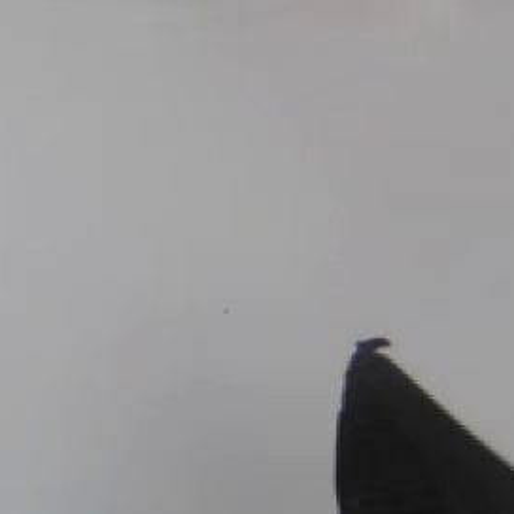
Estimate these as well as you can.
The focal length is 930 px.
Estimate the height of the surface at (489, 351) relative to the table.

0.000 m

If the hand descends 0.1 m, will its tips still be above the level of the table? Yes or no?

yes

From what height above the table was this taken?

0.336 m

